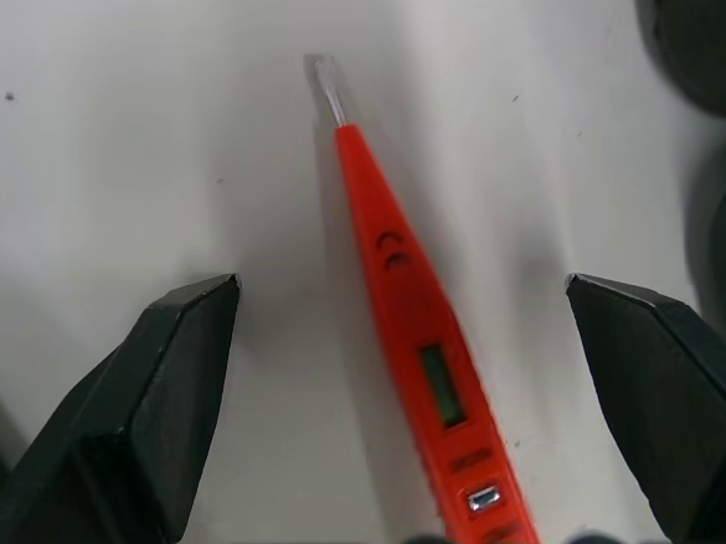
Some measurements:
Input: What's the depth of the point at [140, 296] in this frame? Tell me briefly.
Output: Around 3.9 inches.
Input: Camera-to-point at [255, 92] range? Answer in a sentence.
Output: Its depth is about 4.1 inches.
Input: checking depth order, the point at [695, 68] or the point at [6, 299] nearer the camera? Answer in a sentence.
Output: That's the point at [6, 299].
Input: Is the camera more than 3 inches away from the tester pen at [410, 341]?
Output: Yes
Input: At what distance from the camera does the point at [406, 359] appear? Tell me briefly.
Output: Maybe 3.8 inches.
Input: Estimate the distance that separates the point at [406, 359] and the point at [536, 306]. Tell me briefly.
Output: 1.6 inches
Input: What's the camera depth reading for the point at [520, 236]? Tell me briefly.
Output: Approximately 4.6 inches.
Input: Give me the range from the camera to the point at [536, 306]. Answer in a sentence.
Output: It's roughly 4.6 inches from the lens.
